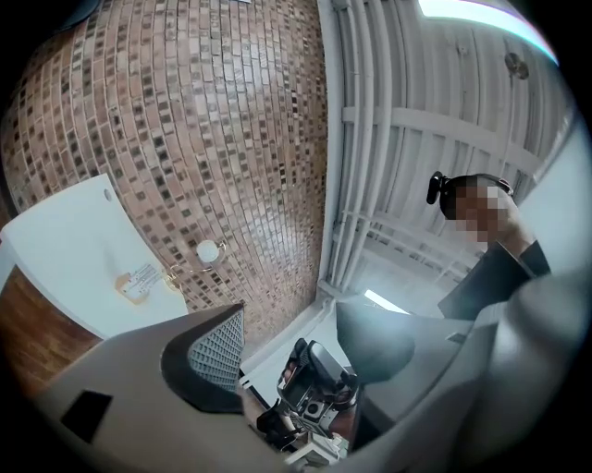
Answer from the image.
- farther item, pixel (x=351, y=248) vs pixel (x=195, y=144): Pixel (x=351, y=248).
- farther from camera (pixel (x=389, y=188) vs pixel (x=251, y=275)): Pixel (x=389, y=188).
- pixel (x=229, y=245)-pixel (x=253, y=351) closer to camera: Pixel (x=229, y=245).
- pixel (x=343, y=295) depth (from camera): 2.5 m.
